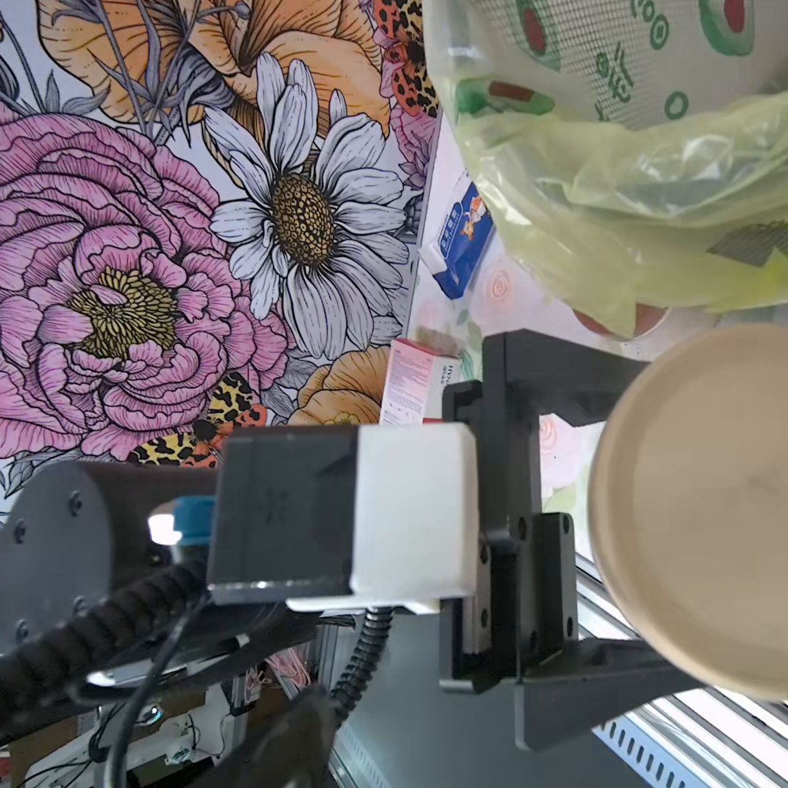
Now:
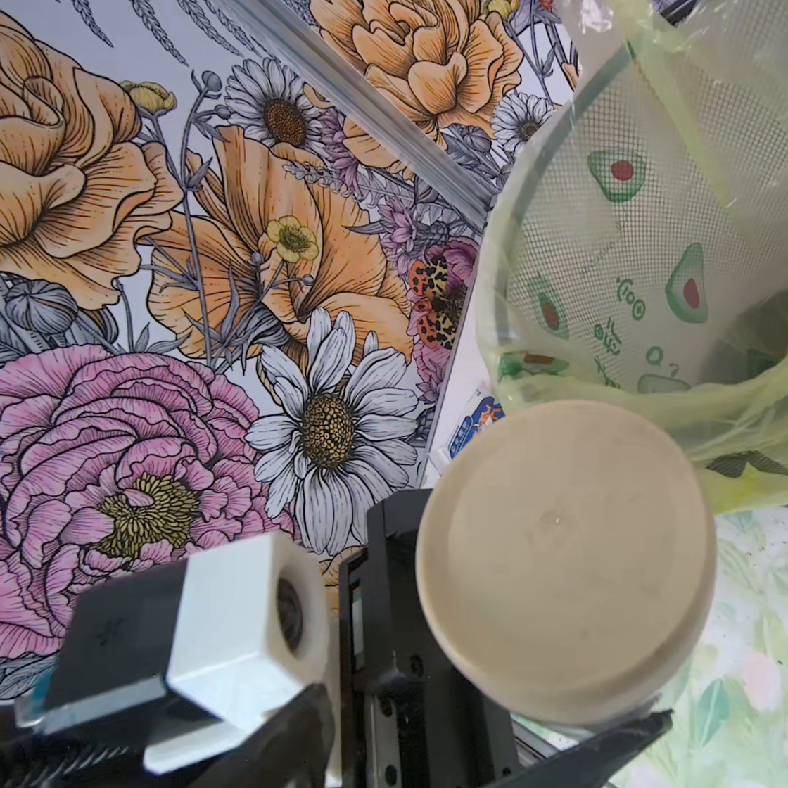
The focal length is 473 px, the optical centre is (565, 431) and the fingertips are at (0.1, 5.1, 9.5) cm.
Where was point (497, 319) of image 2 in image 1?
[452, 27]
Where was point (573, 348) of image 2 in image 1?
[563, 84]
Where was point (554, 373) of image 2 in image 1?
[532, 113]
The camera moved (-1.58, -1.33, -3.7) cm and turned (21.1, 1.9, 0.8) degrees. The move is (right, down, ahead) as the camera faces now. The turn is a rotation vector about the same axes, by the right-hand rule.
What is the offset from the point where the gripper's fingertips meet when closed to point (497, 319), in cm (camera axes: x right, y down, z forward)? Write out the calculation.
Same point in image 1: (452, 27)
Lens distortion: small, but non-square pixels can throw off triangulation
Estimated depth ~ 27.1 cm
Right of the camera ~ -3.9 cm
Down from the camera ~ -6.0 cm
From the fingertips = (right, down, depth) - fingertips = (-3.9, -6.0, 27.1) - (0.1, 5.1, 9.5) = (-4.0, -11.1, 17.6) cm
Between the fingers? no
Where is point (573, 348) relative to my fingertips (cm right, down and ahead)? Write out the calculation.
Same point in image 1: (563, 84)
Lens distortion: small, but non-square pixels can throw off triangulation
Estimated depth ~ 31.1 cm
Right of the camera ~ 0.5 cm
Down from the camera ~ -5.1 cm
From the fingertips = (right, down, depth) - fingertips = (0.5, -5.1, 31.1) - (0.1, 5.1, 9.5) = (0.4, -10.2, 21.6) cm
Between the fingers? no
